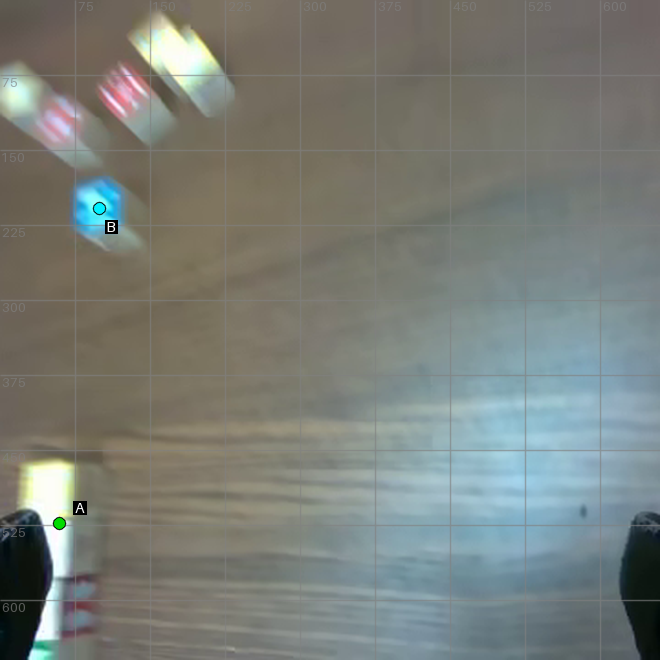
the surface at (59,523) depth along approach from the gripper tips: 17.7 cm
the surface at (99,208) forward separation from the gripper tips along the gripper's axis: 30.8 cm
